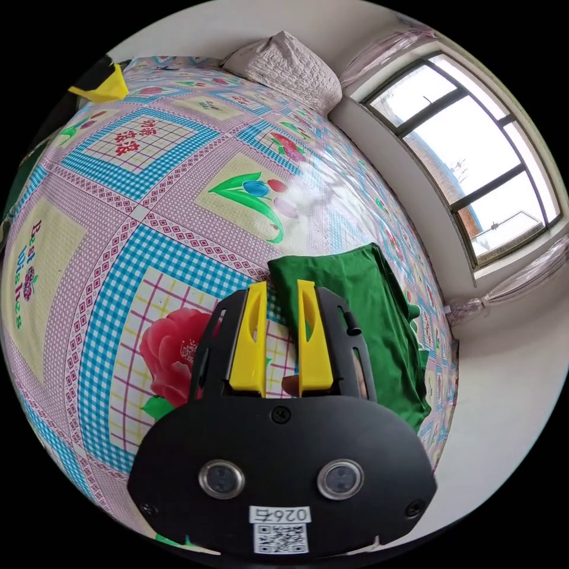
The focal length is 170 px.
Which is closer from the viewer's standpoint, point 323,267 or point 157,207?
point 157,207

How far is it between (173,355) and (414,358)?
537 millimetres

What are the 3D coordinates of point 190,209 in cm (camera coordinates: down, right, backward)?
(-9.1, -11.2, -16.5)

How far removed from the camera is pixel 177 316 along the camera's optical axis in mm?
129

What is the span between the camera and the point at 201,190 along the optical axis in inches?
7.15

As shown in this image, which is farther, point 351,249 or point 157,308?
point 351,249

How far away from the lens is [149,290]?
0.394 feet

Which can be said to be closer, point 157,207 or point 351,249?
point 157,207

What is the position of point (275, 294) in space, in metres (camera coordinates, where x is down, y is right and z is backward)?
(0.009, -0.012, -0.198)

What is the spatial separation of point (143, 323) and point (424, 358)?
0.69 metres

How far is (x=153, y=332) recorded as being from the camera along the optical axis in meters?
0.11

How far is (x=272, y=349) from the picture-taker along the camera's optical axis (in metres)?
0.17

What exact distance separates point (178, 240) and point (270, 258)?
11.1 centimetres

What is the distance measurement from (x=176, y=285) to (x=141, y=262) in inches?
1.69

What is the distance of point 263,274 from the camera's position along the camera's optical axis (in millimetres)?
197

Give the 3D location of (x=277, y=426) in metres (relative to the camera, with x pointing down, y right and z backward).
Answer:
(0.043, -0.002, -0.041)

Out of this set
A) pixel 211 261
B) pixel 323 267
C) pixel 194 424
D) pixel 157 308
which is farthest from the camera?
pixel 323 267

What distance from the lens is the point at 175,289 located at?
0.14 meters

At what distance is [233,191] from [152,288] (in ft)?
0.56

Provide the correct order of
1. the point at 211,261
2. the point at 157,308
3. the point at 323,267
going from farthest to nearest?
1. the point at 323,267
2. the point at 211,261
3. the point at 157,308

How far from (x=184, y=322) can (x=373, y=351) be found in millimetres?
301

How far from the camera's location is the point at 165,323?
4.77 inches

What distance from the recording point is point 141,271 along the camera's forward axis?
119 millimetres
